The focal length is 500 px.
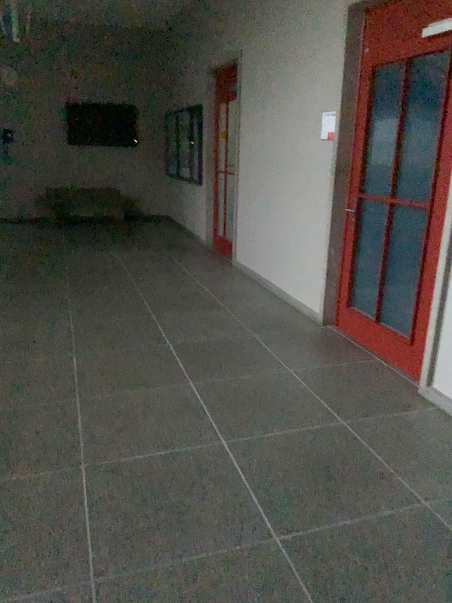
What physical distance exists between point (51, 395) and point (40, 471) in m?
0.72

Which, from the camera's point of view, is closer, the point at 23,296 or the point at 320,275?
the point at 320,275

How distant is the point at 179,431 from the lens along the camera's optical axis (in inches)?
103

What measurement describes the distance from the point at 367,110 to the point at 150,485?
2.88m

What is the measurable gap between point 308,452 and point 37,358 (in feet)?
6.53

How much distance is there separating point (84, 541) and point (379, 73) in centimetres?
328

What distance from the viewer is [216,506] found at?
208cm

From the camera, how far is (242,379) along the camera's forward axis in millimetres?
3211

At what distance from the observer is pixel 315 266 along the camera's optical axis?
4.26 meters

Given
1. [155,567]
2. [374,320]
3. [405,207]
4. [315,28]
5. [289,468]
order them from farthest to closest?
[315,28]
[374,320]
[405,207]
[289,468]
[155,567]

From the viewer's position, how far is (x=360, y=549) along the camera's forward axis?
187cm

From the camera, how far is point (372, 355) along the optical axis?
11.9ft

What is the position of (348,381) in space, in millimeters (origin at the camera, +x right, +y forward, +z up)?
(794, 3215, -558)

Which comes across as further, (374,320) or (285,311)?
(285,311)

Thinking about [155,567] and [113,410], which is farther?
[113,410]

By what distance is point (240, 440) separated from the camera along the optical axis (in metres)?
2.55

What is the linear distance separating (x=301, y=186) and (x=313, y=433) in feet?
8.07

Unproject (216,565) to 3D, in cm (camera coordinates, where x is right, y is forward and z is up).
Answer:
(-3, 179, -97)

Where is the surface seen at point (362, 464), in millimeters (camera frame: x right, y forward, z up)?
(654, 2375, -804)

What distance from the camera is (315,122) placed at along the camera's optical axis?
4.09 m

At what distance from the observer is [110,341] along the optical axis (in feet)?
12.3

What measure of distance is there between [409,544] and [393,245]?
2.01m

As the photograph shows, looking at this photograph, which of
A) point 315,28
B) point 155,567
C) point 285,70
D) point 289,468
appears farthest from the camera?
point 285,70
